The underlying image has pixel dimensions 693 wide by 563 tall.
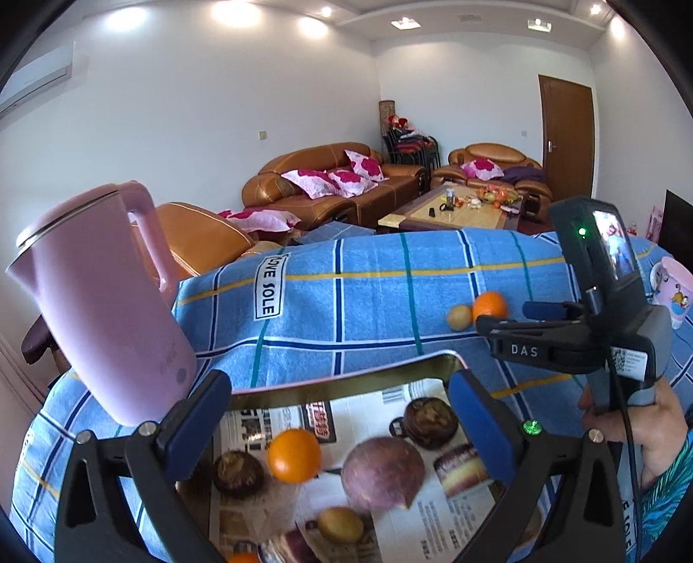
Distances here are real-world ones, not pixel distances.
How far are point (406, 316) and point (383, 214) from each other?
2231 millimetres

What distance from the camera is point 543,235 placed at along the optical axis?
302mm

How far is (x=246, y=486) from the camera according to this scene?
0.435 feet

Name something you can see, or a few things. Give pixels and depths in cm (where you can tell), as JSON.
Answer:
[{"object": "pink mug", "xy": [674, 290]}, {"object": "pink kettle", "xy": [100, 303]}, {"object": "purple fruit", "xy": [381, 474], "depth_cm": 11.4}, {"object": "small yellow fruit", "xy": [340, 525]}, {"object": "metal tray", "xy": [347, 379], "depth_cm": 17.8}]

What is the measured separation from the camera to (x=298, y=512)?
13.1 centimetres

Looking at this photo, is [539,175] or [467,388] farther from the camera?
[539,175]

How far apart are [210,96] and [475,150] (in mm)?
3240

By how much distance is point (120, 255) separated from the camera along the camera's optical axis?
0.163m

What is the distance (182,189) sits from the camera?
5.722 feet

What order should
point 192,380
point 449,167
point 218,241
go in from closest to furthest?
point 192,380
point 218,241
point 449,167

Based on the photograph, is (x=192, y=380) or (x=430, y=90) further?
(x=430, y=90)

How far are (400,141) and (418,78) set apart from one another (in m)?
1.279

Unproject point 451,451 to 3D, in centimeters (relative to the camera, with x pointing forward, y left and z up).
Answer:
(13.1, -6.8, -9.4)

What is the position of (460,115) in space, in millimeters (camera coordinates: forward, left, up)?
(2938, -1792, 2665)

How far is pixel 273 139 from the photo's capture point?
2.266 metres

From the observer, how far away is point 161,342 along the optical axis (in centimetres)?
20.6

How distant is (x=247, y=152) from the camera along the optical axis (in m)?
2.110

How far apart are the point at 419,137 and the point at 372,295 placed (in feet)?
12.264
